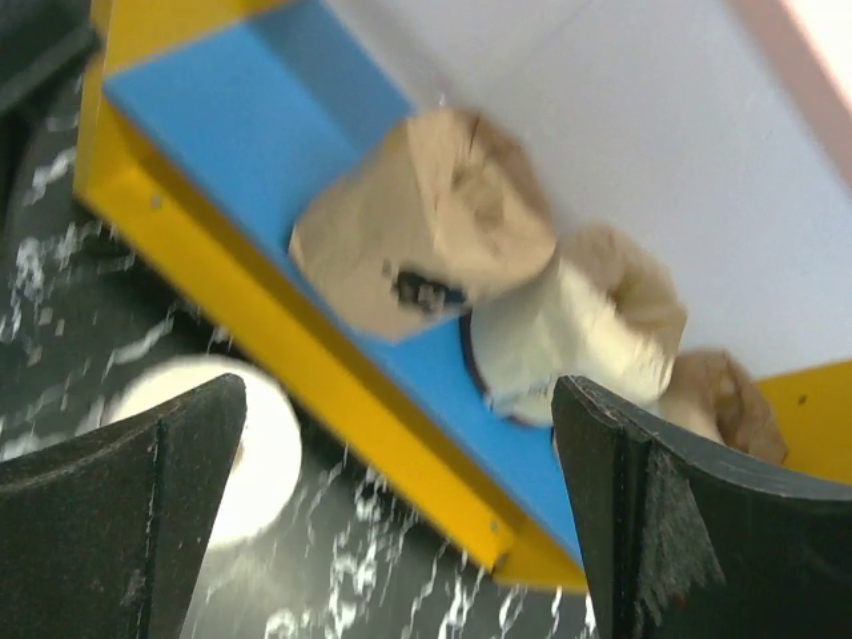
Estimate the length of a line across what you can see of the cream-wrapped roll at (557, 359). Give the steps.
Real size: about 14.8 cm
Edge pixels: (493, 409), (669, 273)
Size in pixels = sqrt((669 - 493)^2 + (409 - 273)^2) = 222 px
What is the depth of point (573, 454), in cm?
13.1
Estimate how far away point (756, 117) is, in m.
0.437
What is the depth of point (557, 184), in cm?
61.9
